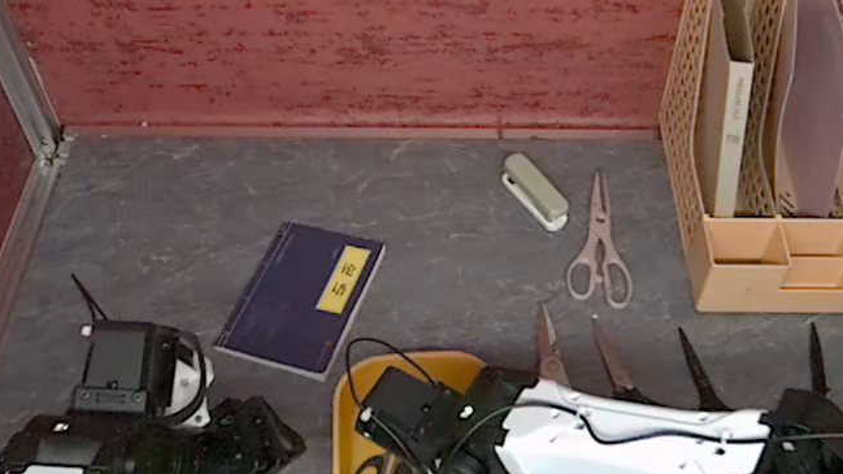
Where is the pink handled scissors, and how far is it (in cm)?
(602, 270), 108.4 cm
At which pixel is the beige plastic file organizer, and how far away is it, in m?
(817, 112), 1.048 m
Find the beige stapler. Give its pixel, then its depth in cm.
(521, 179), 114.7 cm
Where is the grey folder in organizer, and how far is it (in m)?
(815, 109), 1.047 m
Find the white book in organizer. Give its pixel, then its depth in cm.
(734, 70), 88.0 cm
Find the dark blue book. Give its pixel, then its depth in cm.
(294, 313), 104.6 cm
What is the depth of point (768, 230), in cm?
103.9
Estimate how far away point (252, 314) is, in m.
1.05
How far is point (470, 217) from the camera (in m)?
1.15
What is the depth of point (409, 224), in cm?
114.5
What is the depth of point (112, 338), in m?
0.67
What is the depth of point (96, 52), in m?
1.17
